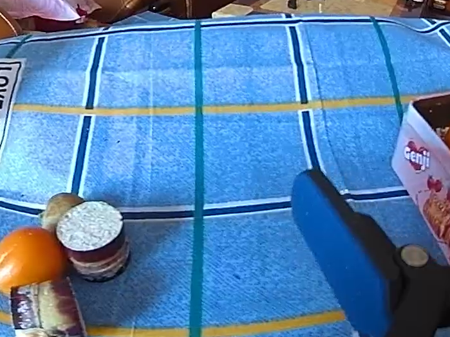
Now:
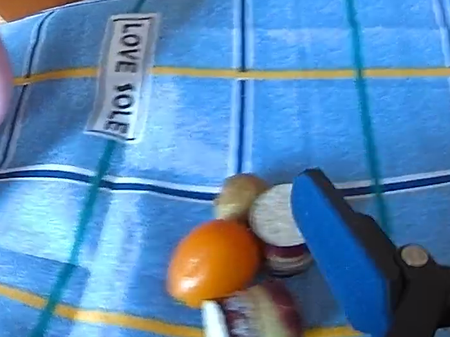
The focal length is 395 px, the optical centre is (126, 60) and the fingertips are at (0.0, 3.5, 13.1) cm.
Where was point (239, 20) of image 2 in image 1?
[92, 64]
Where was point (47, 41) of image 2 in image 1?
out of view
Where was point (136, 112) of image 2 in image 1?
out of view
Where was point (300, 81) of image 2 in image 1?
[141, 117]
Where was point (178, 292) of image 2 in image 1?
out of view
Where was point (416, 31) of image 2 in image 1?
[264, 70]
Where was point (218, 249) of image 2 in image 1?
[22, 248]
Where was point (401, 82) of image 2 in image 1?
[242, 117]
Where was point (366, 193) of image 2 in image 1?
[186, 216]
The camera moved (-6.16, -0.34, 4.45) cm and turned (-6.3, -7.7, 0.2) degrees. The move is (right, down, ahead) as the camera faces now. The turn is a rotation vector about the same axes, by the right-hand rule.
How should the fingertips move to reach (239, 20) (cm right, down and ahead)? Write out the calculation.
Match in image 1: (92, 64)
Lens distortion: small
Corrected for the turn = (92, 64) rotated by (6.3, 7.7, -0.2) degrees = (145, 20)
Parallax in x = 145 - 239 = -94 px
Pixels from centre = 145 - 126 = 19 px
Depth = (focal length × move right - pixels from centre × move ahead) / parallax = (395 × (-6.16) - 19 × 4.45) / (-94) = (-2433.2 - 84.55) / (-94) = -2517.75 / (-94) = 26.8 cm
Right of the camera ≈ 7.8 cm
Down from the camera ≈ -2.8 cm
From the fingertips = (right, down, depth) - fingertips = (7.8, -2.8, 26.8) - (0.0, 3.5, 13.1) = (7.8, -6.3, 13.7) cm
Would the fingertips close on that exact spot? no
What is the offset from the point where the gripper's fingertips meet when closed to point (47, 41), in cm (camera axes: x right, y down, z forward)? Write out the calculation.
Match in image 1: out of view, so can't triangulate
Depth ≈ 29.5 cm
Right of the camera = (x - centre x) × depth / focal length = (47 - 126) × 29.5 / 395 = -5.9 cm
Down from the camera = (y - centre y) × depth / focal length = (41 - 60) × 29.5 / 395 = -1.4 cm
From the fingertips = (right, down, depth) - fingertips = (-5.9, -1.4, 29.5) - (0.0, 3.5, 13.1) = (-5.9, -4.9, 16.4) cm
Would the fingertips close on that exact spot? no
